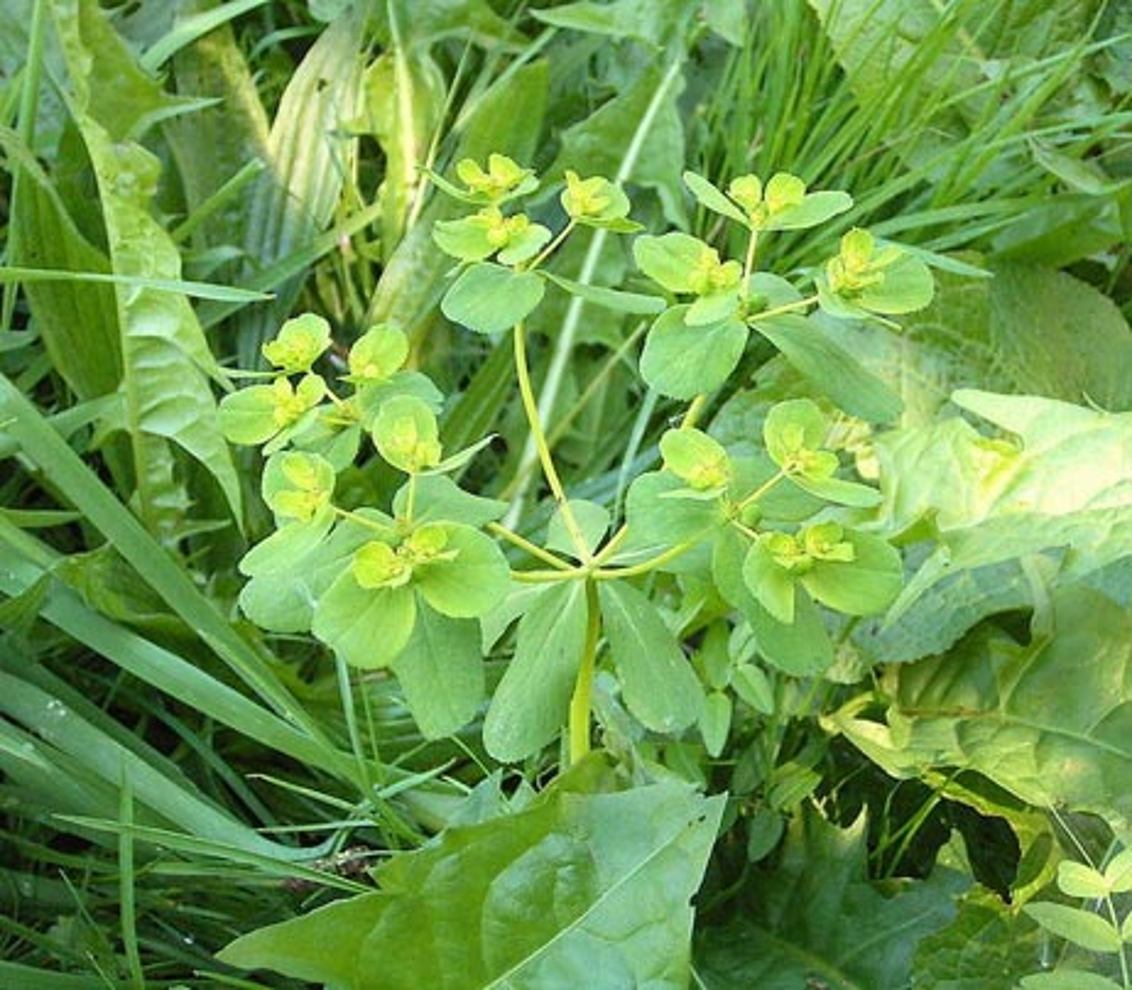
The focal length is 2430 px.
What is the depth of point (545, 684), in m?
0.331
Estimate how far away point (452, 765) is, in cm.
40.4
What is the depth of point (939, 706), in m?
0.389
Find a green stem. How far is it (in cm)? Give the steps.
Pixel: (586, 275)
Opposite edges: (508, 520), (675, 60)
Size in pixels = √((675 − 508)² + (520 − 60)²) = 489 px
Real size ≈ 9.3 cm
Distance = focal length × real size ÷ size in pixels = 2430 × 9.3 ÷ 489 = 46.2 cm
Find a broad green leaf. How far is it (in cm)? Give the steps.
Pixel: (302, 172)
Opposite edges: (246, 366), (351, 11)
Size in pixels = √((351 − 246)² + (366 − 11)²) = 370 px
Real size ≈ 7.2 cm
Distance = focal length × real size ÷ size in pixels = 2430 × 7.2 ÷ 370 = 47.3 cm
